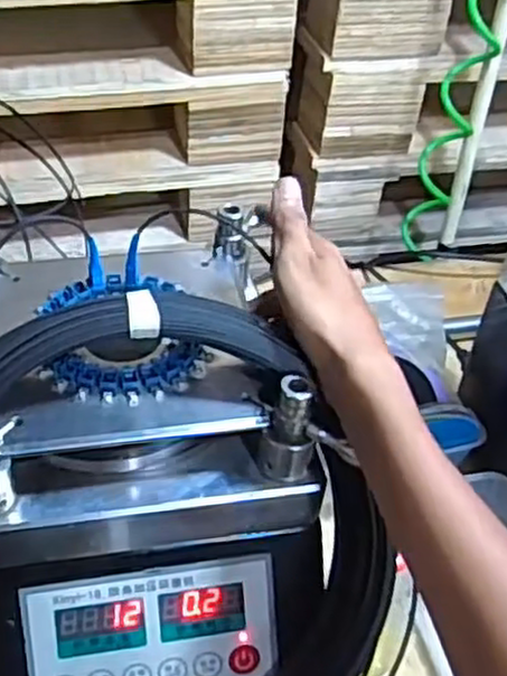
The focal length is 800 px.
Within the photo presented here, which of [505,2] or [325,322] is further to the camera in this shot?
[505,2]

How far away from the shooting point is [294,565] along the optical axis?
0.50 meters

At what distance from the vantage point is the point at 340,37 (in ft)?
3.02

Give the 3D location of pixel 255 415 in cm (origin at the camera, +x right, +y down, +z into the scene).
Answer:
(0.1, 4.4, 45.4)

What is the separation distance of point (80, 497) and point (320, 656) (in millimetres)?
173

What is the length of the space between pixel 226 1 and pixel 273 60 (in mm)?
86

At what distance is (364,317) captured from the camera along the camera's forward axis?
1.431 ft

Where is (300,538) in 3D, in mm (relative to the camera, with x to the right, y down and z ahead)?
(29, 126, 500)

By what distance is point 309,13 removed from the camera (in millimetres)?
996

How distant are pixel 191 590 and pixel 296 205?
9.60 inches

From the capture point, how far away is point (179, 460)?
1.516 ft

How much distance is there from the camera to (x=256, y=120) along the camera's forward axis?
3.255 feet

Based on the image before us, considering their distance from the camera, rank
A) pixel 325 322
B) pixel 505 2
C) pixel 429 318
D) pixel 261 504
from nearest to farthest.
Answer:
pixel 325 322, pixel 261 504, pixel 429 318, pixel 505 2

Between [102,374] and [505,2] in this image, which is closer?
[102,374]

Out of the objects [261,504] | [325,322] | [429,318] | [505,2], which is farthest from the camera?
[505,2]

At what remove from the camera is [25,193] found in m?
0.93

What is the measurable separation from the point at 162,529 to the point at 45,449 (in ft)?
0.28

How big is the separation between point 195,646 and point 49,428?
0.552 feet

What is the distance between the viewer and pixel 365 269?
1027mm

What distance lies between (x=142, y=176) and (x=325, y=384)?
2.096 feet

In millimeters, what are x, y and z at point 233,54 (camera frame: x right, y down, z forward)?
(-24, -323, 910)

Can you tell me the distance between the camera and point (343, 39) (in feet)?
3.02

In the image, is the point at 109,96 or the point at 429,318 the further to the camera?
the point at 109,96
